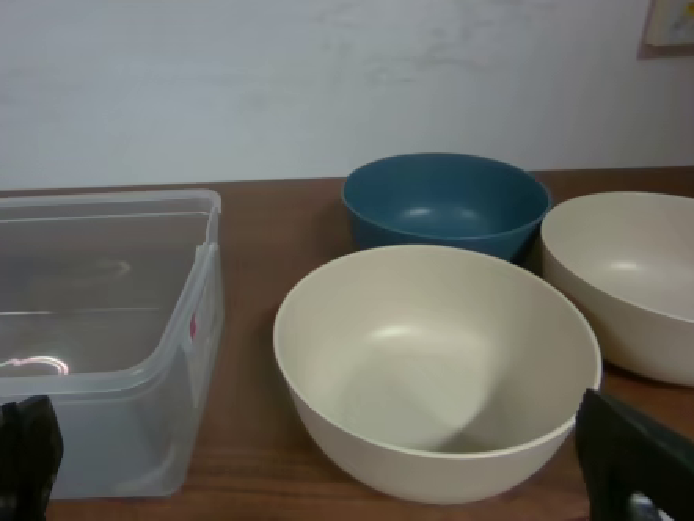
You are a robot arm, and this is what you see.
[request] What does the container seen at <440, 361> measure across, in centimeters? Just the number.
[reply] 16.3
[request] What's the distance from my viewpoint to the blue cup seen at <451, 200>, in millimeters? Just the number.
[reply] 504
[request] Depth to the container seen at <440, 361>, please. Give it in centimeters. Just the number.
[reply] 33.9
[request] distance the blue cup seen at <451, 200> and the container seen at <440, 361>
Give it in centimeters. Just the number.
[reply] 21.1
